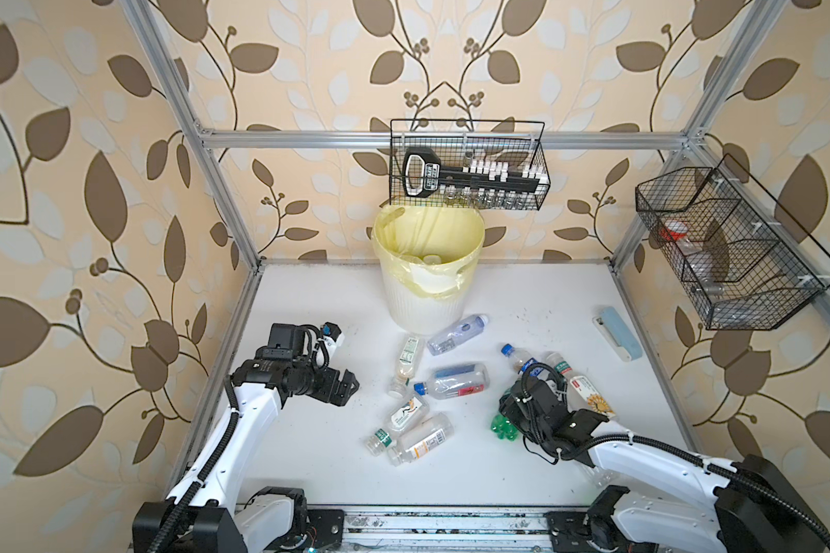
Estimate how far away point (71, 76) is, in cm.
61.5
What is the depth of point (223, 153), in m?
0.986
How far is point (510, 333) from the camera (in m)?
1.059
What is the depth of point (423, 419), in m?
0.875
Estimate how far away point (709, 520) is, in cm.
46.3
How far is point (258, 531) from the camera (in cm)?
53.7
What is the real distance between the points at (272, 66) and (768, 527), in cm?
109.9
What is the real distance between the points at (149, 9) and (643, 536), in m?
1.316
